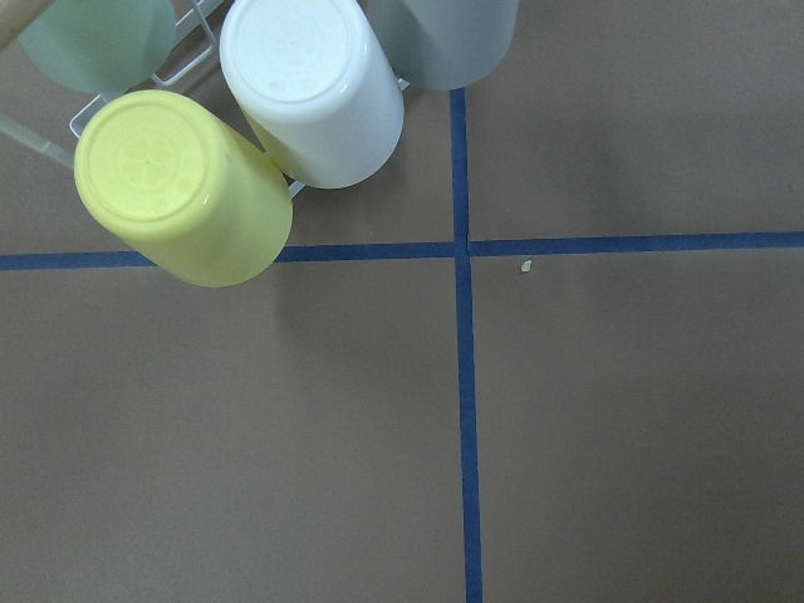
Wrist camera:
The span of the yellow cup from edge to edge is 57mm.
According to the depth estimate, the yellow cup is 210mm from the camera.
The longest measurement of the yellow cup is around 96mm.
